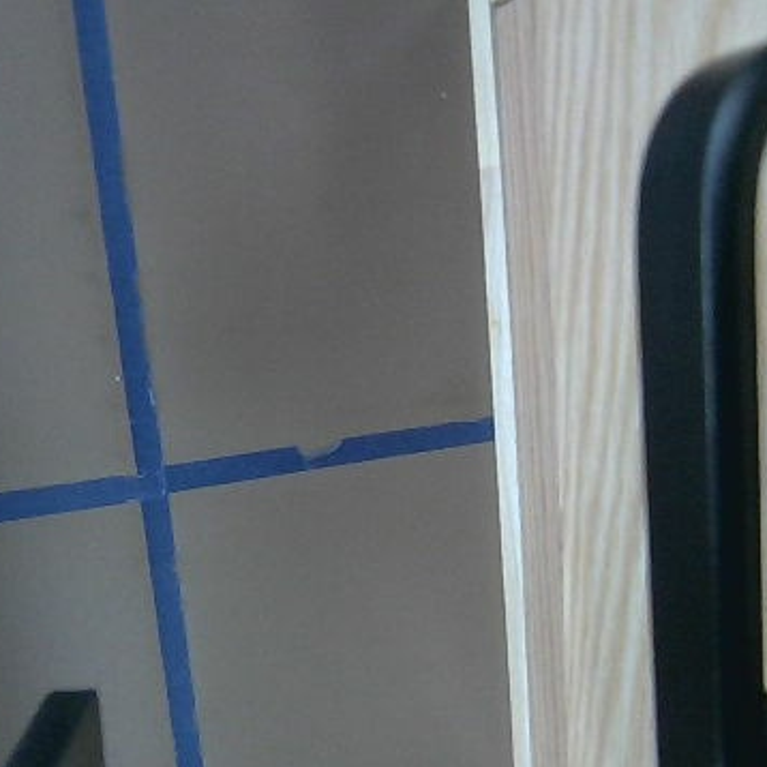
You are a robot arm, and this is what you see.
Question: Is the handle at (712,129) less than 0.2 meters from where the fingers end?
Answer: Yes.

